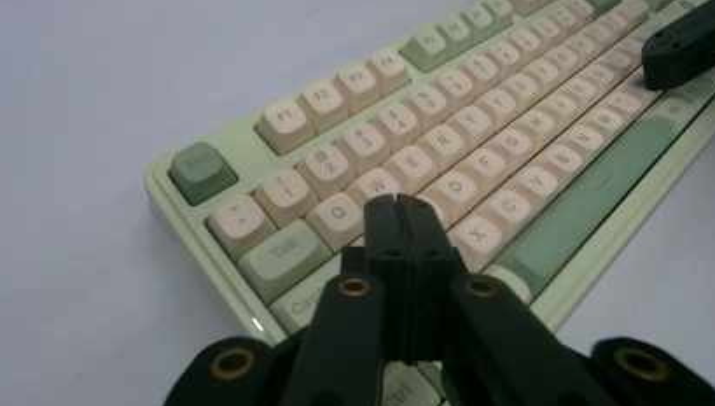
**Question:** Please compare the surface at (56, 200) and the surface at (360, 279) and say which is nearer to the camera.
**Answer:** The surface at (360, 279), I think.

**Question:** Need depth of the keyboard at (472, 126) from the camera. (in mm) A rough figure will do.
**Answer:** Roughly 164 mm from the viewpoint.

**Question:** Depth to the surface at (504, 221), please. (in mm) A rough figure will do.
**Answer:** I'd say 139 mm.

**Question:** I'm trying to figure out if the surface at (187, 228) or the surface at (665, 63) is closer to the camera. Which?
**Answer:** Should be the surface at (187, 228).

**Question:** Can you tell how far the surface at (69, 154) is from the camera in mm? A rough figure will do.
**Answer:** Depth: 182 mm.

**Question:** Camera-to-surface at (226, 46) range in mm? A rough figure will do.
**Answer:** Maybe 236 mm.

